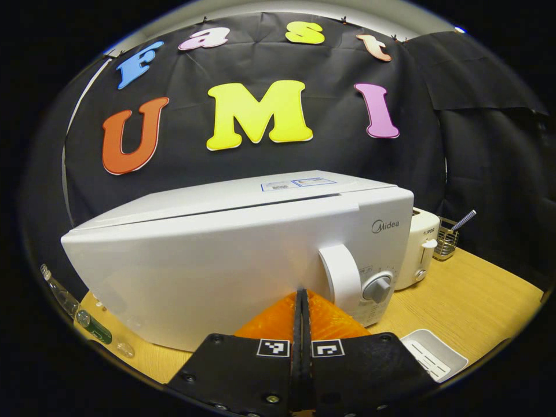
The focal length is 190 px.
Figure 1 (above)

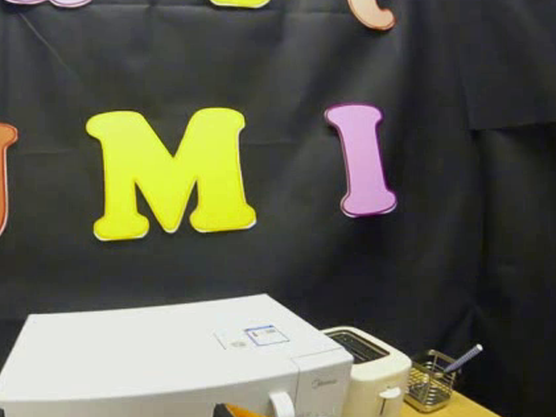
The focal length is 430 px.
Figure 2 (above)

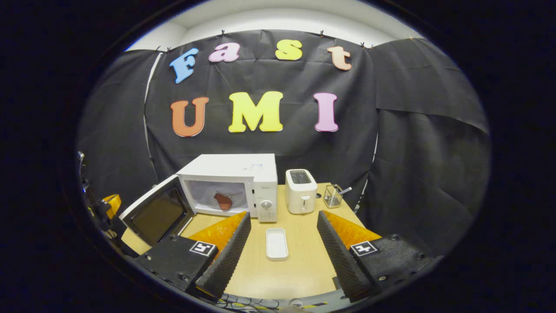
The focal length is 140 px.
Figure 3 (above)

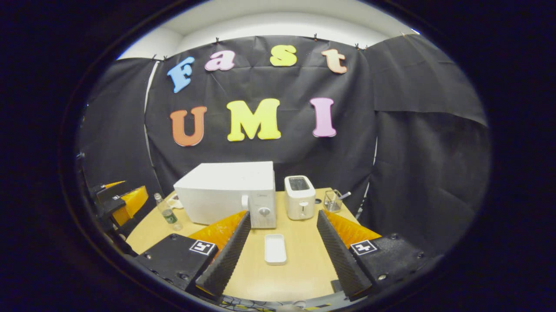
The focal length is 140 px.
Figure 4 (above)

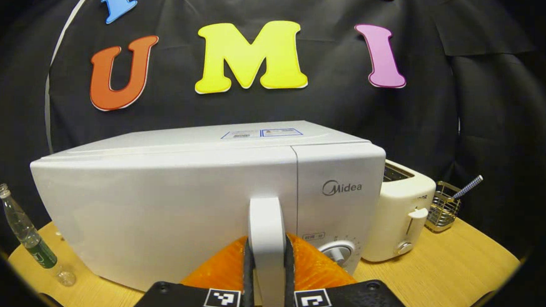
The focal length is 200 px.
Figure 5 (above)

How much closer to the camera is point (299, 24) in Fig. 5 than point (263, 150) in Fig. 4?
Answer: 407mm
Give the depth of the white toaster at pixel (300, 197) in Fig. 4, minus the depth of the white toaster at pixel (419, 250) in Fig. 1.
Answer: 339mm
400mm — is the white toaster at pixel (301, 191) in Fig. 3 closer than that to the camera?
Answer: nope
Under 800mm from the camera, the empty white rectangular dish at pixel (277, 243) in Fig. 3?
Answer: yep
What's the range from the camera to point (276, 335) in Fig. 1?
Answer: 79mm
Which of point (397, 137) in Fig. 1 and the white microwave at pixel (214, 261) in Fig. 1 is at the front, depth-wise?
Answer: the white microwave at pixel (214, 261) in Fig. 1
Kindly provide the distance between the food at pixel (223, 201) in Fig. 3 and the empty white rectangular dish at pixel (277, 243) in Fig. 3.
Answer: 335mm
